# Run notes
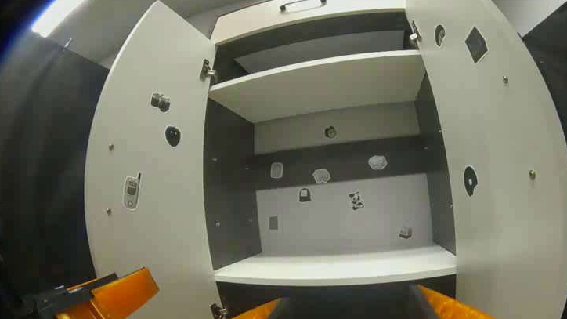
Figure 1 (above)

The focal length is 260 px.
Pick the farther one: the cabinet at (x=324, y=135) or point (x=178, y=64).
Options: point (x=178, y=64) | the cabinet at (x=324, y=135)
the cabinet at (x=324, y=135)
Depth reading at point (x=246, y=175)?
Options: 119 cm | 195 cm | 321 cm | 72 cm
72 cm
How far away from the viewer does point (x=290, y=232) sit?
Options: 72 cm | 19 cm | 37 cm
72 cm
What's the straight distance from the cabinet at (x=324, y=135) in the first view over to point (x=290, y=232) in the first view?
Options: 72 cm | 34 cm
34 cm
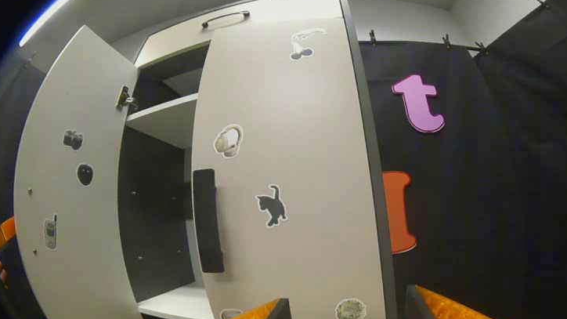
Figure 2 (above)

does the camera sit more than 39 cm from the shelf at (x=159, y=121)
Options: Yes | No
Yes
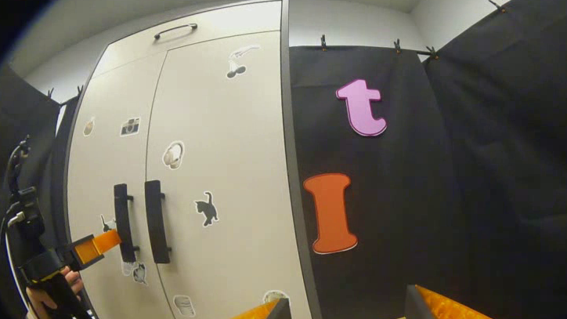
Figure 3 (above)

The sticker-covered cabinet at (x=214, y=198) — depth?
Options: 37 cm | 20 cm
37 cm
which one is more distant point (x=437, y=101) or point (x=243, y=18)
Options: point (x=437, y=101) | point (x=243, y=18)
point (x=437, y=101)
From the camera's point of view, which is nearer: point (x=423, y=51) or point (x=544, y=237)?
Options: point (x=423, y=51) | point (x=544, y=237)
point (x=544, y=237)
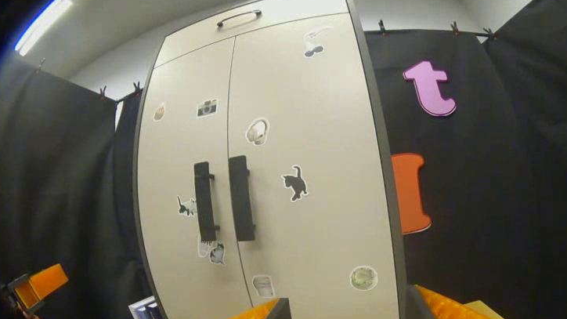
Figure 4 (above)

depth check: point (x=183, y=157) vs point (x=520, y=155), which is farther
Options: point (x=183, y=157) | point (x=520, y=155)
point (x=520, y=155)
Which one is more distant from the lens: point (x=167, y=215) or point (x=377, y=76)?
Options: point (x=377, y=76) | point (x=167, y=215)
point (x=377, y=76)
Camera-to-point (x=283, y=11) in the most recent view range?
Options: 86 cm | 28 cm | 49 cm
49 cm
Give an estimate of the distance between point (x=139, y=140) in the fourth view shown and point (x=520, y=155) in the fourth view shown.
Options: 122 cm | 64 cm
122 cm
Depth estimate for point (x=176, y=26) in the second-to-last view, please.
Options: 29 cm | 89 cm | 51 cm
51 cm
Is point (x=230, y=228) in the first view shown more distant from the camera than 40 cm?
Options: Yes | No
Yes
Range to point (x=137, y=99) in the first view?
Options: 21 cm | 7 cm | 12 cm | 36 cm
36 cm
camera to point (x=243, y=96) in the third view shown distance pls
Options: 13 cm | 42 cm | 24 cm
42 cm
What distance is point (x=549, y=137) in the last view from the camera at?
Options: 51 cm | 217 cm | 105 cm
51 cm
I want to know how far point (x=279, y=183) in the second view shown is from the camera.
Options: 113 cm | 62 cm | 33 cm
33 cm
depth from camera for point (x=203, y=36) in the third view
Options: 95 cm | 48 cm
48 cm
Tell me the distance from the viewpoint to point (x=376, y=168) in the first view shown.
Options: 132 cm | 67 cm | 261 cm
67 cm
